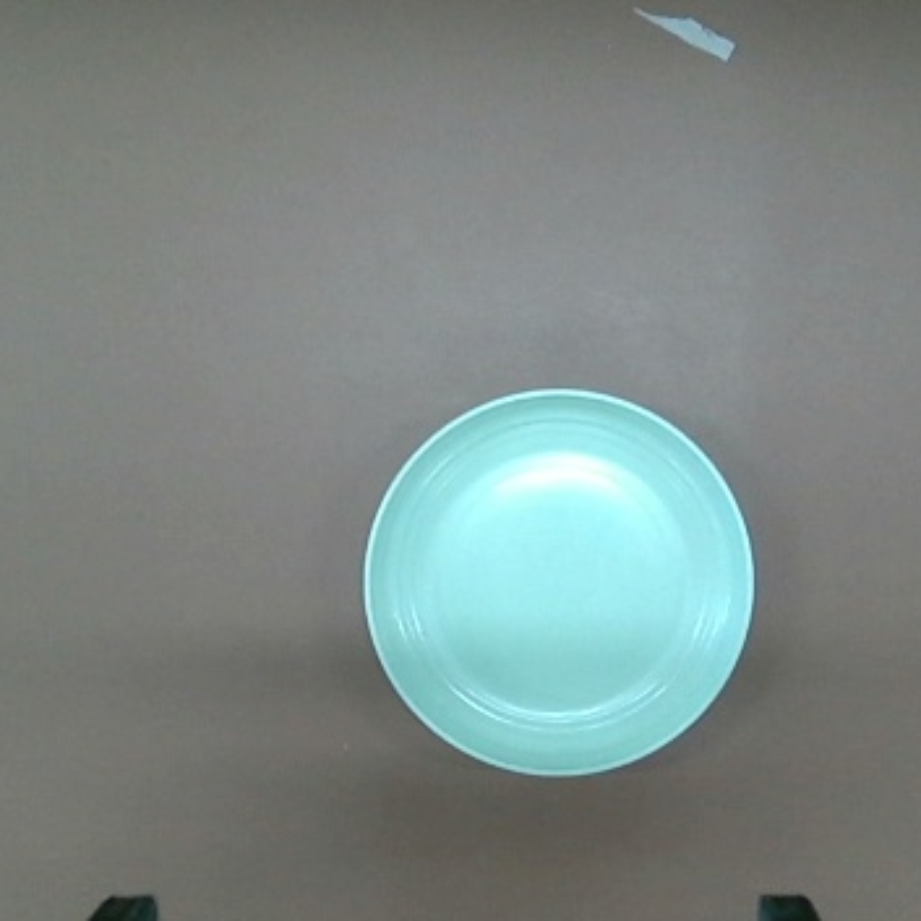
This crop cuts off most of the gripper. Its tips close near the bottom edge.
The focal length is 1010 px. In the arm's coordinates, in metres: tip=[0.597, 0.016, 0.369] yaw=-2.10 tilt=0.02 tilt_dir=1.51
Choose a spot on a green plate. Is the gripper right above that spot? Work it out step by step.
Green plate: pixel (559, 564)
Where the gripper would land: (521, 584)
Gap right in the picture ≈ 0.019 m
Gap up in the picture ≈ 0.010 m
Picture right, in the arm's axes = (cos(yaw), sin(yaw)) = (cos(-2.10), sin(-2.10)) = (-0.505, -0.863)
Picture up, in the arm's axes = (-sin(yaw), cos(yaw)) = (0.863, -0.505)
Move = gap right · picture right + gap up · picture up = 0.019 · (-0.505, -0.863) + 0.010 · (0.863, -0.505) = (-0.001, -0.021) m
Goal = tip + move = (0.597, 0.016) + (-0.001, -0.021) = (0.596, -0.005) m
Length of the move = √((-0.001)² + (-0.021)²) = 0.021 m
Lined up (within 0.02 m)? 0.021 ≥ 0.02, so no
